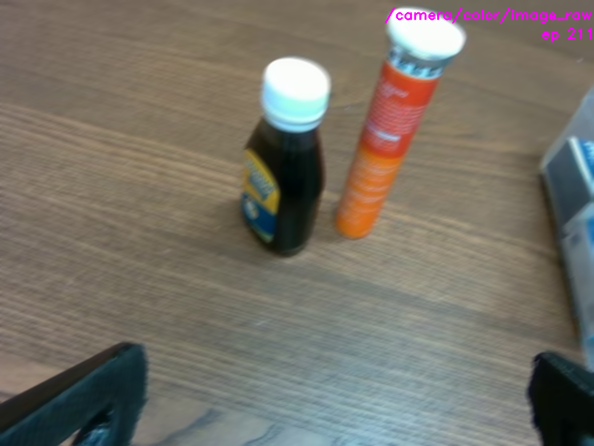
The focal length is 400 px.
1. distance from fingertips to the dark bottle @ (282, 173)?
About 0.124 m
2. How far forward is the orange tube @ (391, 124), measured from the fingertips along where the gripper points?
About 0.130 m
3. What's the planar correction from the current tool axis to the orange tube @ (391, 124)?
0.028 m right, 0.029 m up
